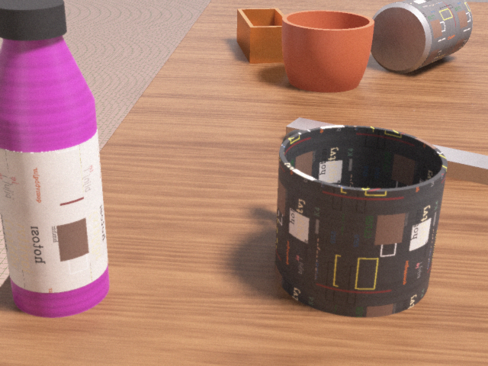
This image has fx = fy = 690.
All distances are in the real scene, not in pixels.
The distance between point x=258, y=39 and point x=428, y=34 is 179 mm.
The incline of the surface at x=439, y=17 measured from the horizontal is 54°.
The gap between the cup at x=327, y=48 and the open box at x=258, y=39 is 31 mm.
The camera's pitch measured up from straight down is 64°.
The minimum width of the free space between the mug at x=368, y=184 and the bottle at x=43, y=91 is 90 mm.
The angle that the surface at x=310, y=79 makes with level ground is 74°.
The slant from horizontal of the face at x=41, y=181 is 90°.
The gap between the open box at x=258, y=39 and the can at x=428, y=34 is 78 mm.
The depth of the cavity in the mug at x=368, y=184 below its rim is 68 mm.
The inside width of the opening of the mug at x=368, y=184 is 80 mm.
